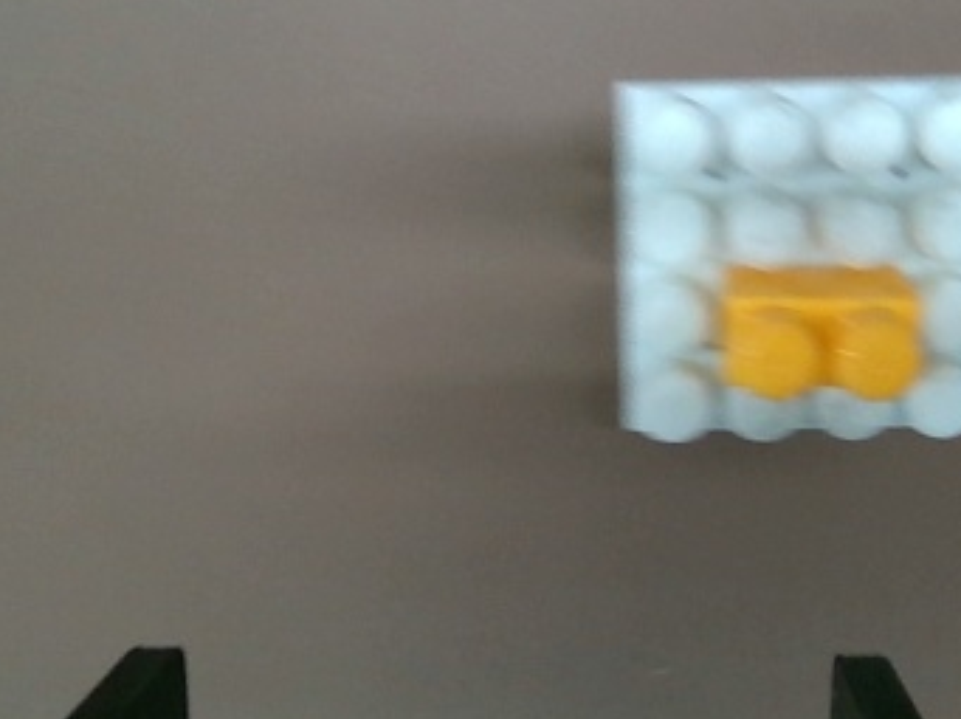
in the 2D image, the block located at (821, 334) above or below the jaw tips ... above
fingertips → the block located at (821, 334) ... 21.5 centimeters
